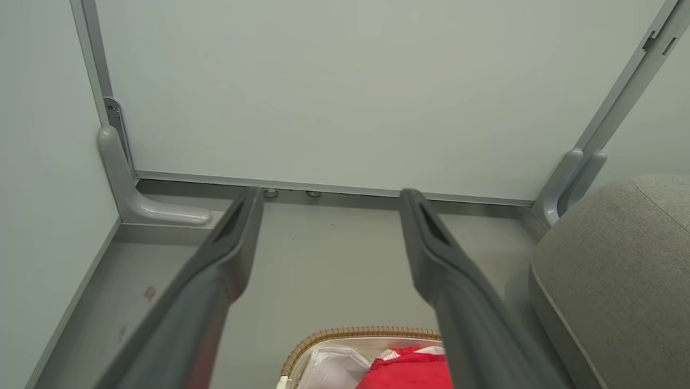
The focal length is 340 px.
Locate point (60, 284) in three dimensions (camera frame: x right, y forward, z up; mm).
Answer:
(-361, 399, -116)

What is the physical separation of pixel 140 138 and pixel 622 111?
98.0 cm

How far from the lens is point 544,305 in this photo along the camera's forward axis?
58.5 centimetres

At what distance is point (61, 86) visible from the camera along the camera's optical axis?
36.0cm

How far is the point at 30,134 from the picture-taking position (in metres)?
0.32

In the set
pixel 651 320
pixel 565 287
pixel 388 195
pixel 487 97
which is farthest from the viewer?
pixel 388 195

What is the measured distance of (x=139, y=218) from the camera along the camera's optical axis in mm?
555

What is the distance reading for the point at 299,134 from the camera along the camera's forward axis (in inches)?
25.64

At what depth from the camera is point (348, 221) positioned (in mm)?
783

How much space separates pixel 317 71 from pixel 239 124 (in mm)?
177

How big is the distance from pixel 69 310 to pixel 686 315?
75.3 cm

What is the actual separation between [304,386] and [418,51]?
1.762 feet

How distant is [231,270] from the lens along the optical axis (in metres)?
0.08

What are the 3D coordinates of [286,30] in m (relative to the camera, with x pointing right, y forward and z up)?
(-0.093, 0.526, 0.266)

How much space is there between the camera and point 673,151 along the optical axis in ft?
2.66

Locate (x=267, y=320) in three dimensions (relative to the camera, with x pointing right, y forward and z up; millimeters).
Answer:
(-128, 563, -209)

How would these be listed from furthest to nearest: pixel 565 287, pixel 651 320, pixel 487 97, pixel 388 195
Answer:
1. pixel 388 195
2. pixel 487 97
3. pixel 565 287
4. pixel 651 320

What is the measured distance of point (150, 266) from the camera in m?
0.59

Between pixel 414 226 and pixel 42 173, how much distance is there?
440 millimetres

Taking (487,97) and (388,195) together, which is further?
(388,195)

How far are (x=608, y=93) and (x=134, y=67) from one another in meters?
0.90

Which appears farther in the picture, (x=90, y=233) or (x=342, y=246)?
(x=342, y=246)

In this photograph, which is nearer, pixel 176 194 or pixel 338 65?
pixel 338 65
